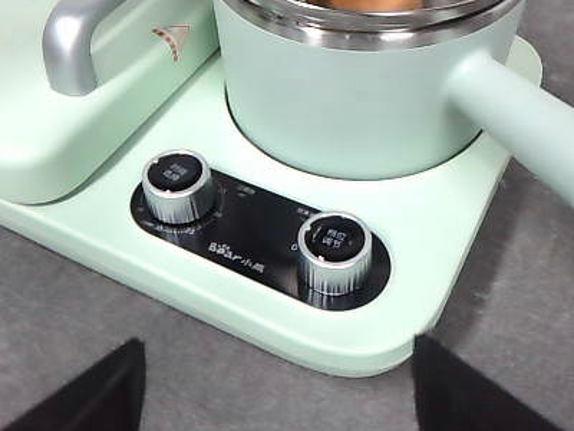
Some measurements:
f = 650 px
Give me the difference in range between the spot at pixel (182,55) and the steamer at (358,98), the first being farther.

7.8 centimeters

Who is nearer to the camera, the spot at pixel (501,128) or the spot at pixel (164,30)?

The spot at pixel (501,128)

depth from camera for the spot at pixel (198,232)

30.9 centimeters

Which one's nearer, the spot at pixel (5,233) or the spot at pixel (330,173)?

The spot at pixel (330,173)

